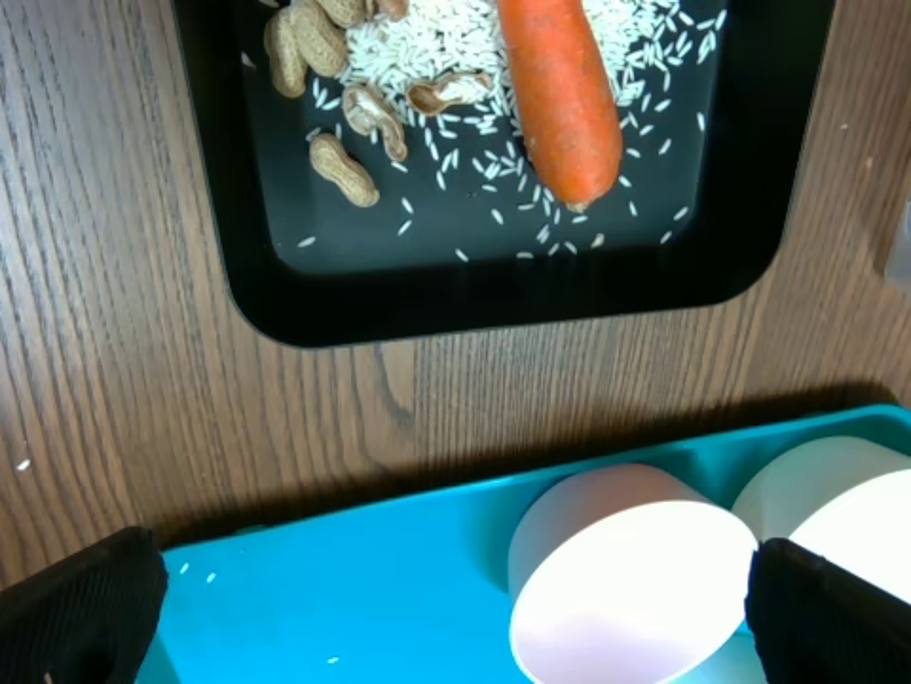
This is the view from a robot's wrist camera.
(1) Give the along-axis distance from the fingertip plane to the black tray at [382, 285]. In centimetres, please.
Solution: That'd be 14.4 cm.
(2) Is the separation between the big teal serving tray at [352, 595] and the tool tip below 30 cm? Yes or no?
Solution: Yes.
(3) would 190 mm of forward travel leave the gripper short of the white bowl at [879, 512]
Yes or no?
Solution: No.
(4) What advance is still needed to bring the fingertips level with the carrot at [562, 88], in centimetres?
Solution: Roughly 13.1 cm.
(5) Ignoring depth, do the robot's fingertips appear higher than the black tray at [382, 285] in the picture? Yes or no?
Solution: No.
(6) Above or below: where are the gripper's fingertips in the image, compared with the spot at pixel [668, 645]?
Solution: In the image, the gripper's fingertips are above the spot at pixel [668, 645].
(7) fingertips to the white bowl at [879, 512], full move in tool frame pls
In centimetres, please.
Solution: Move 19.5 cm right, 12.1 cm down and 14.9 cm forward.
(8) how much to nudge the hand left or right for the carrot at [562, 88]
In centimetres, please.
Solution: 3.2 cm right or so.
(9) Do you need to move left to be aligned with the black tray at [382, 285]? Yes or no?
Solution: Yes.
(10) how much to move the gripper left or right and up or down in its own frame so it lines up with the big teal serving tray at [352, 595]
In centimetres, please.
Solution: Go 5.1 cm left and 17.0 cm down.
